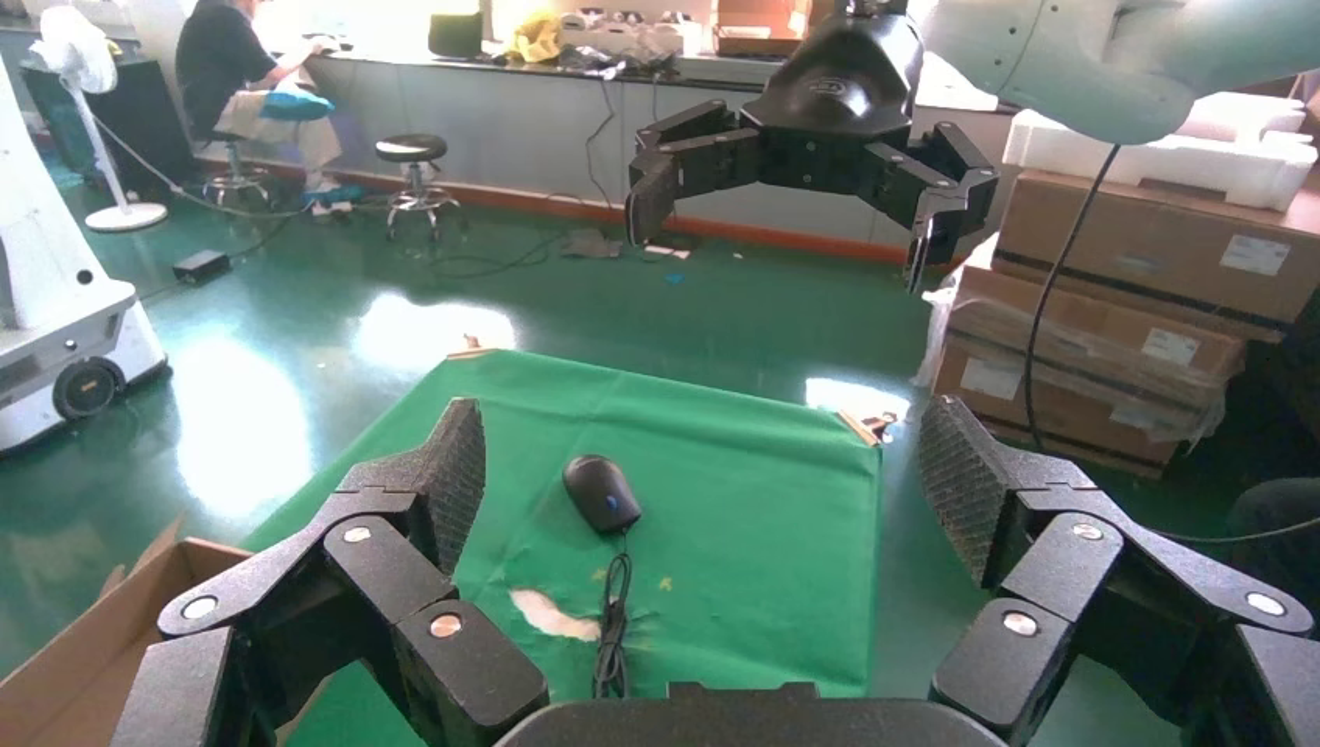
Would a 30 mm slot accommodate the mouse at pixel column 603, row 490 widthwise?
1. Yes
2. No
2
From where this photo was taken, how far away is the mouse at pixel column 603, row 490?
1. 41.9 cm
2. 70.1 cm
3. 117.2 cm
2
